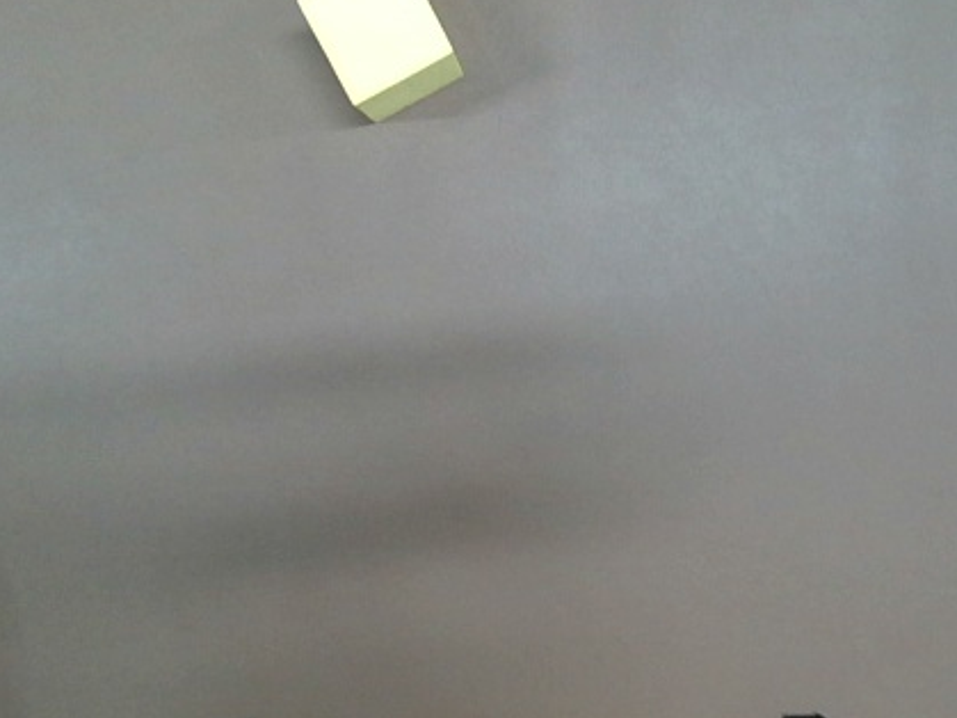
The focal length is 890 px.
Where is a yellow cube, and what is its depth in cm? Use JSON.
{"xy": [375, 24], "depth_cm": 45.7}
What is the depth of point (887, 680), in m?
0.585
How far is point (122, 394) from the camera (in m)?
0.548
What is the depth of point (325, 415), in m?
0.552
